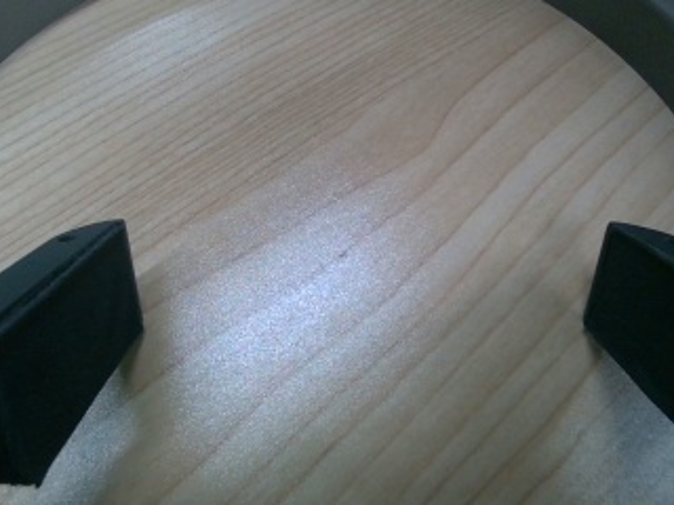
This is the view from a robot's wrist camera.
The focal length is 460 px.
distance camera to the point at [361, 457]:
8.7 centimetres
depth at the point at [338, 146]:
11.3 centimetres
distance from the point at [517, 182] to the point at [384, 196]:
3.3 centimetres
distance between the point at [399, 169] and the point at [434, 32]:
4.7 centimetres
viewer distance to the point at [517, 182]:
11.0 centimetres
the point at [434, 32] to the point at [384, 196] depth separation:
2.0 centimetres
the point at [474, 171] camera distance:
11.1 centimetres
